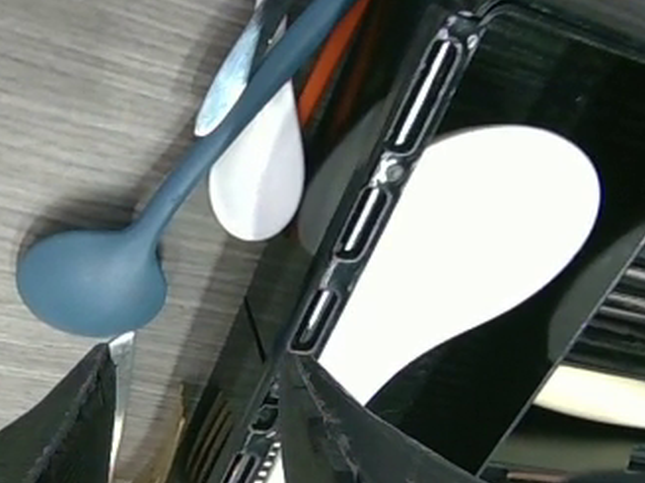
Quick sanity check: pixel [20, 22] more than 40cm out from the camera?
no
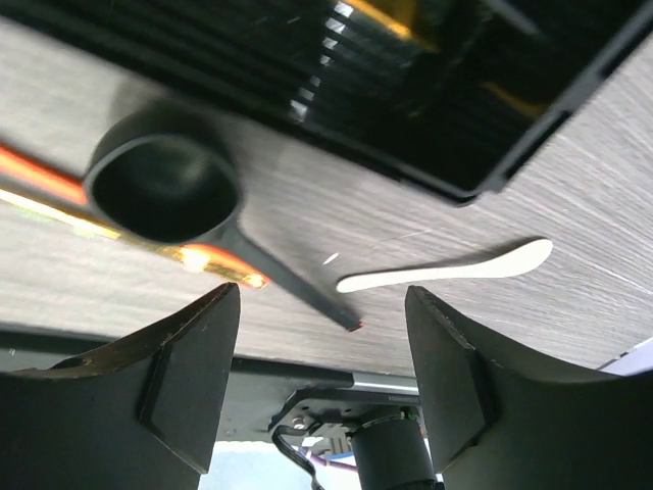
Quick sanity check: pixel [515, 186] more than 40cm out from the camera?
no
